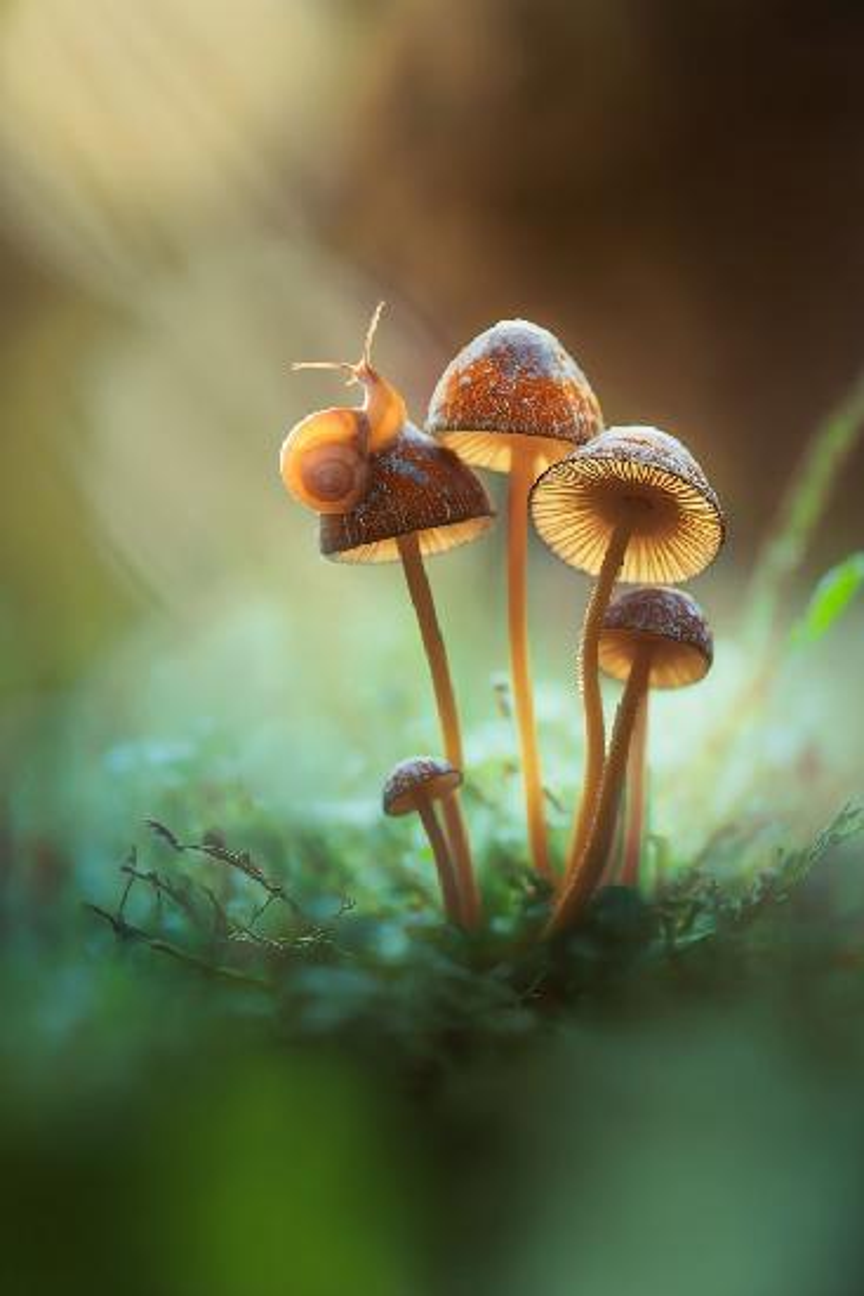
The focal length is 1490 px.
Sanity check: how long is the mushroom stem at column 521, row 651 really? Round it. Reply in plain English. Around 4cm, longest side.
Can you tell how far the mushroom stem at column 521, row 651 is from the camera? Round it. Reply in plain English. I'd say 13cm.
Would the brown mushroom cap at column 615, row 488 make it through a 3cm-wide passage? yep
